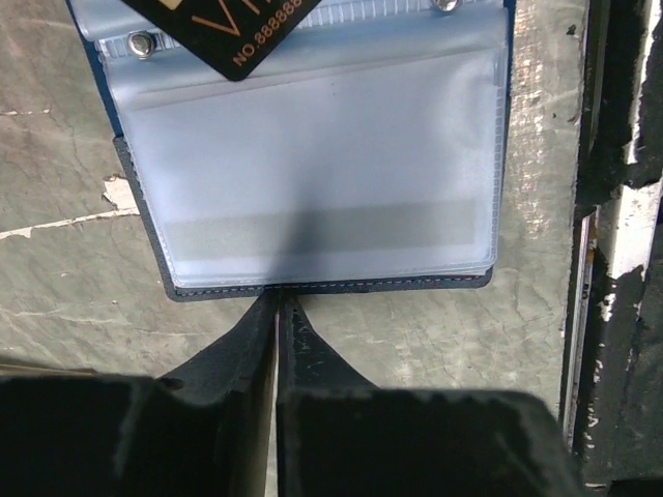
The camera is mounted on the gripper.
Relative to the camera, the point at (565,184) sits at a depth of 0.126 metres.
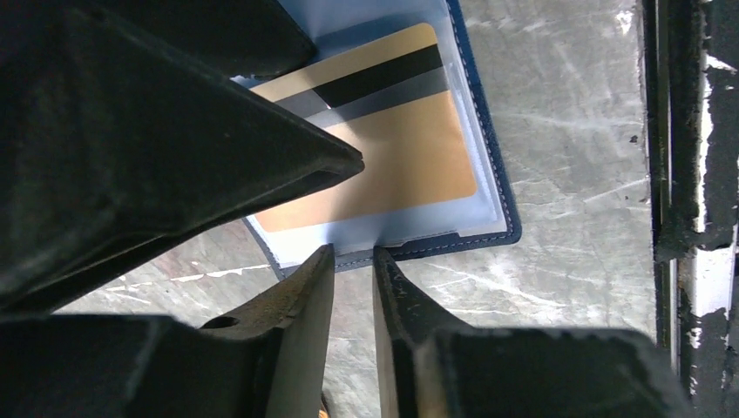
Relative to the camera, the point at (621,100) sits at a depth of 0.103 metres.
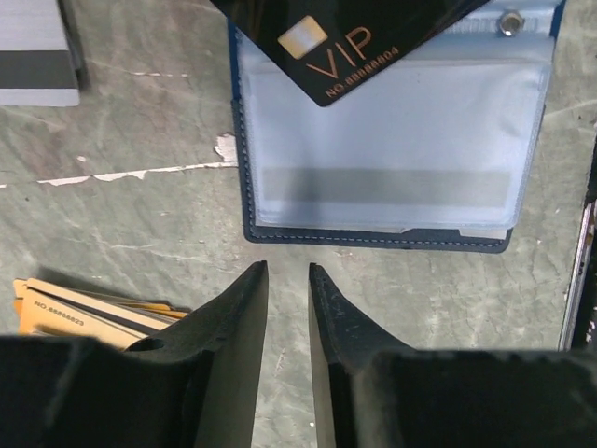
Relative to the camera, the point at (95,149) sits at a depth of 0.163 metres.
